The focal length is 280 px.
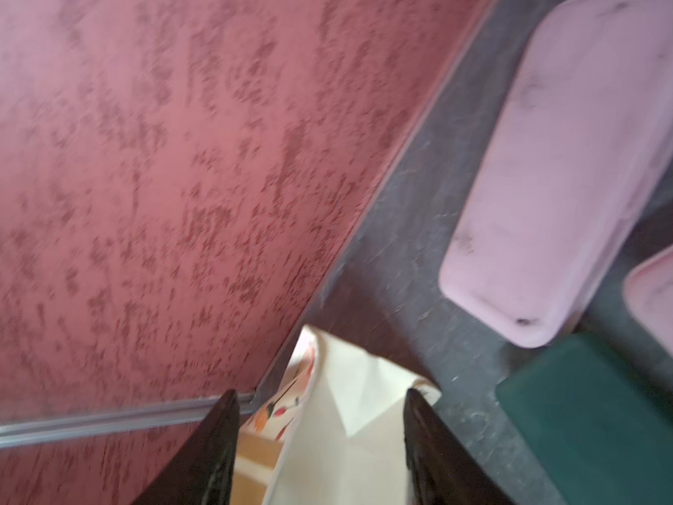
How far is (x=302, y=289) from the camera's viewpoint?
1.705 ft

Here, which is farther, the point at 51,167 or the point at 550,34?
the point at 51,167

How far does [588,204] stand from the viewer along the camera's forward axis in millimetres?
181

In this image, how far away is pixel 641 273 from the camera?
158 mm

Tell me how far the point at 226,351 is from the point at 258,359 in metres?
0.094

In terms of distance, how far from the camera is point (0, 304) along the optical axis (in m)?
0.330

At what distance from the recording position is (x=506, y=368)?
0.230 m

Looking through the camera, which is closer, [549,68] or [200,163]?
[549,68]

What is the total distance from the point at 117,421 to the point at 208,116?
69.1 cm

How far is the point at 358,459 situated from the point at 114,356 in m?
0.474

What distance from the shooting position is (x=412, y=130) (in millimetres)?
341

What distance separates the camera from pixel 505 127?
0.739 ft

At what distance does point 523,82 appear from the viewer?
0.218m

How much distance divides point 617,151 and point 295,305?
470mm

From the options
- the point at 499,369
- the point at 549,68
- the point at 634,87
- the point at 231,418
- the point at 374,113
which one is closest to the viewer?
the point at 231,418

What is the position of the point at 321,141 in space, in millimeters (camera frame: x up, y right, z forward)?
(122, -19, 329)

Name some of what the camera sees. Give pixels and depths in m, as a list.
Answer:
- pink case (573, 175): 0.189 m

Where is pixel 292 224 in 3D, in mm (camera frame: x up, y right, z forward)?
(38, -65, 401)
